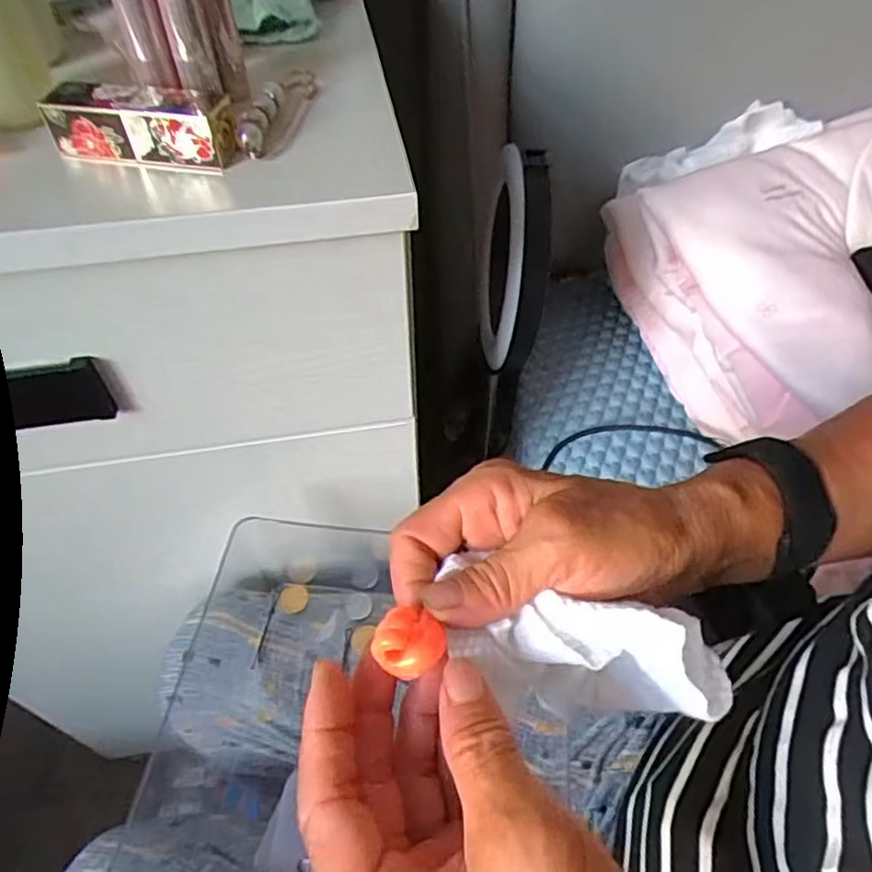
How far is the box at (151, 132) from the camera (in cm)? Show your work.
Edges: (42, 117), (238, 137)
Actual span: about 8.3 cm
Span in pixels = sqrt((238 - 42)^2 + (137 - 117)^2) = 197 px
Focal length: about 670 px
Distance from the camera = focal length * actual span / span in pixels = 670 * 8.3 / 197 = 28.2 cm
